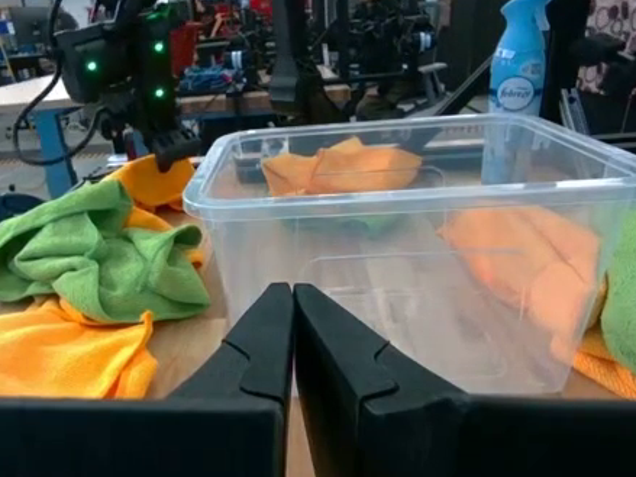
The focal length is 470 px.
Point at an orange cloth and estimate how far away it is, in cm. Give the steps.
Location: (351, 168)
Edge pixels: (262, 170), (420, 161)
Apparent size = √((420 - 262)² + (170 - 161)²) = 158 px
Physical size ≈ 13.4 cm
Depth = focal length × physical size / apparent size = 470 × 13.4 / 158 = 39.9 cm
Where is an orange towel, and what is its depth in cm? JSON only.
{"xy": [594, 364], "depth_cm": 30.3}
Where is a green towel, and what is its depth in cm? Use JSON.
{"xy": [64, 251], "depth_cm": 43.8}
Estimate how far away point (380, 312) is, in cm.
27.6
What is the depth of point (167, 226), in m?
0.54
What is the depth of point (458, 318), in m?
0.27
